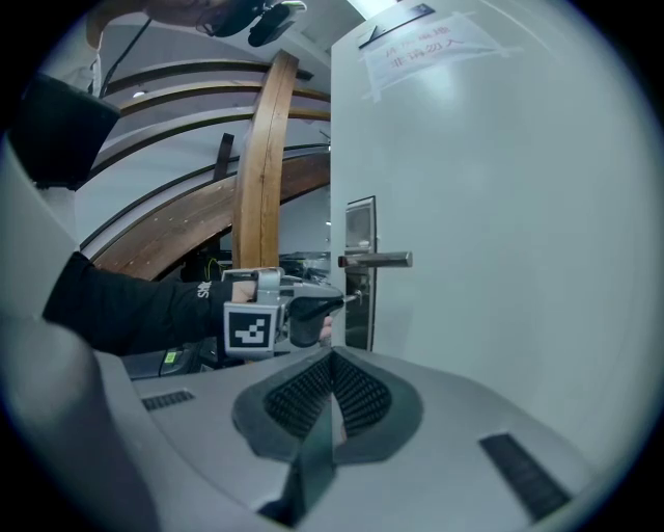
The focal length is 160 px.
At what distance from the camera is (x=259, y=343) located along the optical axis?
0.159 metres

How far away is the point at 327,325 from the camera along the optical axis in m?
0.264

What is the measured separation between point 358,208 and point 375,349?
262 mm

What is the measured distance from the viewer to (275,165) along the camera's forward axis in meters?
0.534

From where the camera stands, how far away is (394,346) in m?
0.240

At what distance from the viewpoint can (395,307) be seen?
0.783 ft

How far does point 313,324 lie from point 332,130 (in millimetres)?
440

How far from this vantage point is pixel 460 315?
0.566 feet

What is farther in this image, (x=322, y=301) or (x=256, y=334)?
(x=322, y=301)

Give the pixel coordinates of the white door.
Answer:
(498, 208)

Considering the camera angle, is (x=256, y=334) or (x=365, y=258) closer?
(x=256, y=334)

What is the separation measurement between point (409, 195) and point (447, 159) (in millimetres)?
79

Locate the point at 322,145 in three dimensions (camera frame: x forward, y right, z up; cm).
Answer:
(238.8, -21.1, 217.7)

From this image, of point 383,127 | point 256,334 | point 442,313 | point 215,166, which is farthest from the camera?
point 215,166

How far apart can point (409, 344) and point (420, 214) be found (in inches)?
7.89

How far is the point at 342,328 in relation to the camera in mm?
314

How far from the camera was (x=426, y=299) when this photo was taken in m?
0.205

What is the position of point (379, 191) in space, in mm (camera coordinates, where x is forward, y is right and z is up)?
(249, 78, 131)
